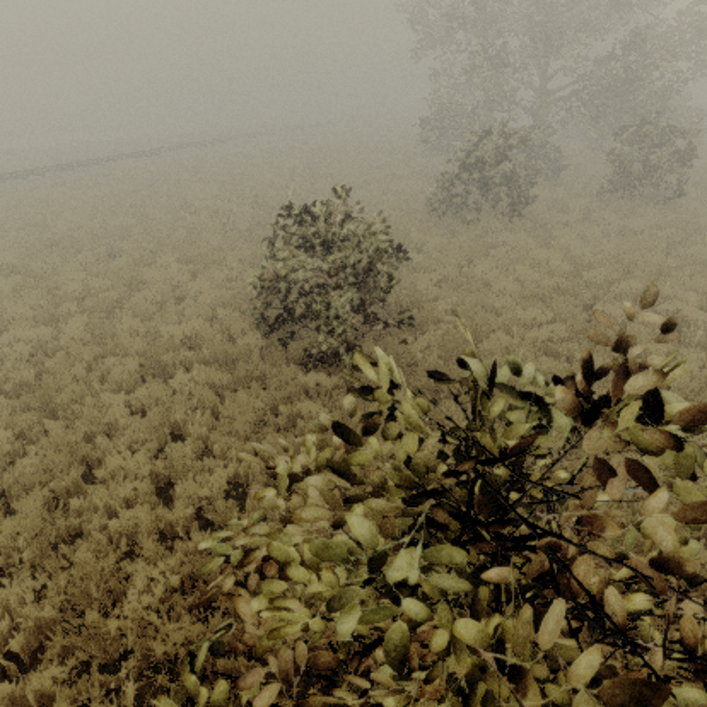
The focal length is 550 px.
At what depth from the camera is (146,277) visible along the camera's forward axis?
13127 millimetres

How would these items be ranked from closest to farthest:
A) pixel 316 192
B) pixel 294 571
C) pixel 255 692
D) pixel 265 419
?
pixel 294 571
pixel 255 692
pixel 265 419
pixel 316 192

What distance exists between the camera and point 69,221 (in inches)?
718

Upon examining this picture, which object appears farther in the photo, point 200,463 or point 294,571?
point 200,463

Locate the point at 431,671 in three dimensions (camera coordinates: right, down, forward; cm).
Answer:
(27, 116, 218)

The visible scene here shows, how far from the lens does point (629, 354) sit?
10.8 ft

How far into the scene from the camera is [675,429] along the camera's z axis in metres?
2.62

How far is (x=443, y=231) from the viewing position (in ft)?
58.4

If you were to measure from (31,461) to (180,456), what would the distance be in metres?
2.07

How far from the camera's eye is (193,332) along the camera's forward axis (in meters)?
10.5

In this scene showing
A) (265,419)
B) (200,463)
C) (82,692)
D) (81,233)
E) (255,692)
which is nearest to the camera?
(255,692)

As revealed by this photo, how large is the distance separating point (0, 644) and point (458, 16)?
27904 millimetres

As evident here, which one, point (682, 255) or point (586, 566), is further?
point (682, 255)

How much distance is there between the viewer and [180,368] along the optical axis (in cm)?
952

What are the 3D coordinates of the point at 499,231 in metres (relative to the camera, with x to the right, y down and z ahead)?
(4.41, -3.86, 17.37)

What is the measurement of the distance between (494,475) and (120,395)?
7.32 m

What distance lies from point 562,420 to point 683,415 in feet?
3.07

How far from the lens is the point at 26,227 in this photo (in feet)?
59.0

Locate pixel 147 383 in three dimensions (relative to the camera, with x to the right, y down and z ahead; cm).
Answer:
(-356, 49, 909)

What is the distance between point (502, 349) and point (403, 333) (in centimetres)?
179

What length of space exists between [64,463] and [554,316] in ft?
30.2

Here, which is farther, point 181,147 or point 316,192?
point 181,147
